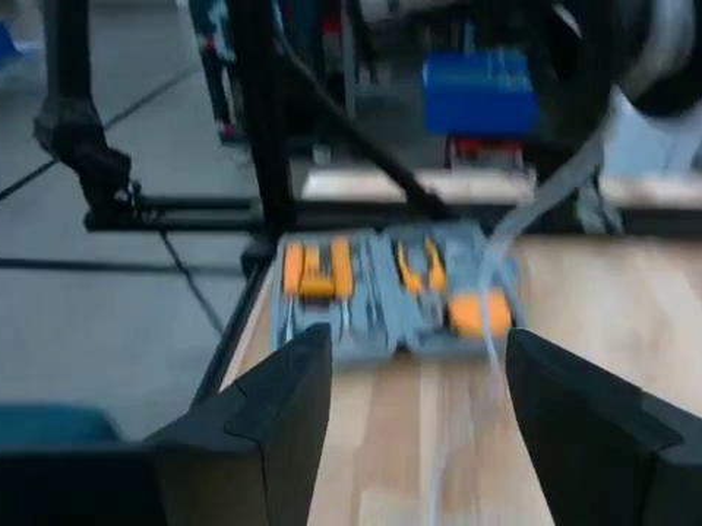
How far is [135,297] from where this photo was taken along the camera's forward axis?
1.715 metres

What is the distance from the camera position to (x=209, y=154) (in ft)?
8.667

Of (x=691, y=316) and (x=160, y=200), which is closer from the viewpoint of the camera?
(x=691, y=316)

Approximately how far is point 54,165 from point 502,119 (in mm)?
2320

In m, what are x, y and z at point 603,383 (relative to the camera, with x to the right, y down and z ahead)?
(0.041, 0.020, 0.075)

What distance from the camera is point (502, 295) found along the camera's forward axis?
476mm

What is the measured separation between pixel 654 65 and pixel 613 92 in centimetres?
2.2

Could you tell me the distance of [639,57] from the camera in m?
0.132

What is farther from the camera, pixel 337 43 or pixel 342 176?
pixel 337 43

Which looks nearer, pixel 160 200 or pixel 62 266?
pixel 160 200

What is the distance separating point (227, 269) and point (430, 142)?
4.360 feet

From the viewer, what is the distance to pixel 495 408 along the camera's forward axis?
39.8cm

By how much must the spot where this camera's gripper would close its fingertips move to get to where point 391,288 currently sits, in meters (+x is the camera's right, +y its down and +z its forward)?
(0.026, 0.008, 0.393)

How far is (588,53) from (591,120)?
0.060 ft

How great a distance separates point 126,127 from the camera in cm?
301.1

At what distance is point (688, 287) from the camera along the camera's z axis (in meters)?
0.506

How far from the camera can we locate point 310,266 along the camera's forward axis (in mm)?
547

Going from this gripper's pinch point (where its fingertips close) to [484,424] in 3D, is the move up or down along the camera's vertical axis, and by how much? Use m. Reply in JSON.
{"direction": "down", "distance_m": 0.116}

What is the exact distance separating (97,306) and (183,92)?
2.297m

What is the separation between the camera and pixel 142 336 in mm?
1553

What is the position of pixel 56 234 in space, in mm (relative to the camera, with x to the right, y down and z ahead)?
(-1247, -121, 2068)

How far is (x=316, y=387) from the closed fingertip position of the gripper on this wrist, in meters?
0.032

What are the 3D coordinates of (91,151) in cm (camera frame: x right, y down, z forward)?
(-31.7, -13.7, 59.5)

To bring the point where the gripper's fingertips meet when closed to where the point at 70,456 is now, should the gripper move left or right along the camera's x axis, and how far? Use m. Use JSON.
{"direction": "left", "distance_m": 0.037}

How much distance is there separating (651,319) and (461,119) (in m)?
1.558

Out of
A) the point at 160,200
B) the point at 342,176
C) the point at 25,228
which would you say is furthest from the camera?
the point at 25,228

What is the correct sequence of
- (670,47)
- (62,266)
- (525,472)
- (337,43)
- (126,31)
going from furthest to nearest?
(126,31) → (337,43) → (62,266) → (525,472) → (670,47)
